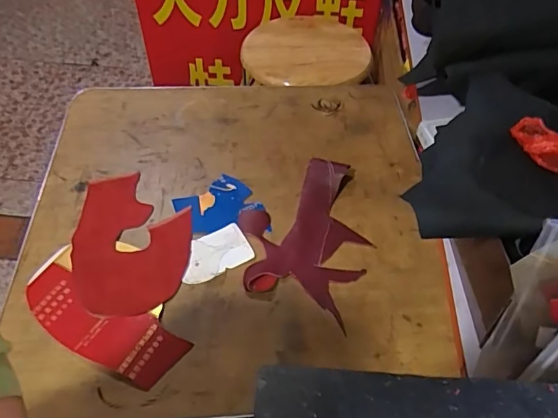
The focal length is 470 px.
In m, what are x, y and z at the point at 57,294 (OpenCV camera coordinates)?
(-0.280, 0.108, 0.603)

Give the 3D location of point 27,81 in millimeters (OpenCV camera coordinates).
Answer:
(-940, -477, 1786)

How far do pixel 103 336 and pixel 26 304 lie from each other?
109mm

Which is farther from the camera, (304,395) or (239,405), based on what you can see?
(239,405)

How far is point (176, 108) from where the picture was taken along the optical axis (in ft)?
2.825

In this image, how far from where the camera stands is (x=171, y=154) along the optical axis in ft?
2.554

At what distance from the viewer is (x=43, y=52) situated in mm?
1932

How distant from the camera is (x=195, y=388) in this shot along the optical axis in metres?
0.539

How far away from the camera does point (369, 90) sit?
96.4 centimetres

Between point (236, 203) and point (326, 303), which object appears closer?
point (326, 303)

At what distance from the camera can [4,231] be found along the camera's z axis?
4.424ft

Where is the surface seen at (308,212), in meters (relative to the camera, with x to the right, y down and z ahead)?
(0.045, 0.005, 0.714)

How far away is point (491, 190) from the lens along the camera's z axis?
1.485 feet

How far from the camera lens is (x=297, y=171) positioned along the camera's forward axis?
765 millimetres

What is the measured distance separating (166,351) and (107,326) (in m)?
0.084

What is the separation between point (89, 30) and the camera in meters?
2.058

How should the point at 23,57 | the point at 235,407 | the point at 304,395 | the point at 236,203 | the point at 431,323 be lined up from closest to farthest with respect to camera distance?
the point at 304,395 → the point at 235,407 → the point at 431,323 → the point at 236,203 → the point at 23,57

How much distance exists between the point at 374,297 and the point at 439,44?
0.385 m

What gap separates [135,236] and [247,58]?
55.0 cm

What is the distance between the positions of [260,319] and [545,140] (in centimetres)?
38.1

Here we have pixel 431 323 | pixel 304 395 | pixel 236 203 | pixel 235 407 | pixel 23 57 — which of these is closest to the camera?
pixel 304 395

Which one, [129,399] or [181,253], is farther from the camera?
[181,253]

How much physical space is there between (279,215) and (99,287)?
0.880ft
